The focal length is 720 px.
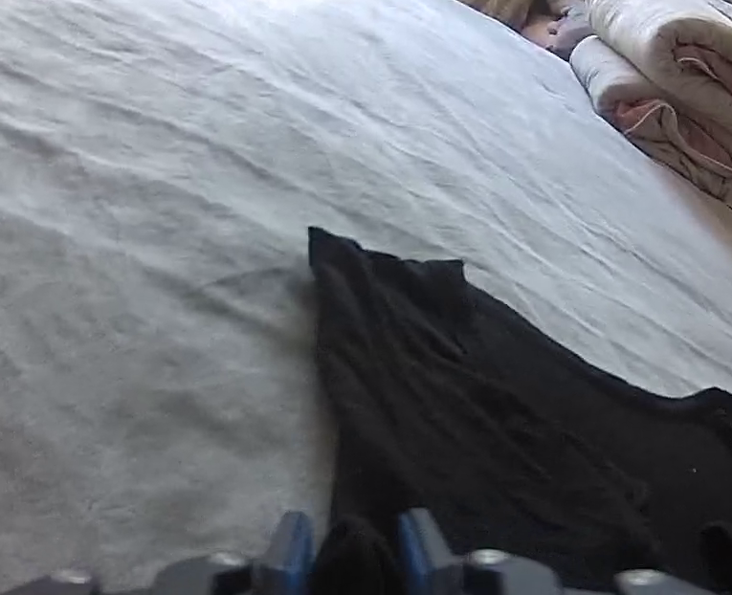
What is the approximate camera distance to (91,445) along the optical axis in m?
0.163

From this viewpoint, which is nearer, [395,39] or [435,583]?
[435,583]

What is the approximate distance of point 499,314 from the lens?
1.072ft

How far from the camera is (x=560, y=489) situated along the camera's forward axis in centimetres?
23.9

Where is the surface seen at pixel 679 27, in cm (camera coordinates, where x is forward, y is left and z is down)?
(99.9, -49.4, -43.5)

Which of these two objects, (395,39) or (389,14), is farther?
(389,14)

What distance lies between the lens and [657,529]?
0.841 feet

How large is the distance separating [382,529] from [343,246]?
13.4cm

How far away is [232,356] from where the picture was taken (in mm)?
217

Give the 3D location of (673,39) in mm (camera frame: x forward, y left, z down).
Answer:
(1009, -484, -415)

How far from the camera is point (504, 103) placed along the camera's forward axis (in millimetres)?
778

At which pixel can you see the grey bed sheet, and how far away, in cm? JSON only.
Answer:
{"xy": [26, 116], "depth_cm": 26.9}

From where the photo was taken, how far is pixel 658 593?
8.3 cm

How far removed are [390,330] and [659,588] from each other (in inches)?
7.26

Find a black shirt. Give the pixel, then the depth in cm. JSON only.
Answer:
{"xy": [505, 429], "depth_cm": 25.4}

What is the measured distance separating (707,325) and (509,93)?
43.1cm

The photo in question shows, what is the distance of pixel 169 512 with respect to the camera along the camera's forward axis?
16.0 cm

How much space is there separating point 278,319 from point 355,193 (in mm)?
137

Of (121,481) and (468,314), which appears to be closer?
(121,481)
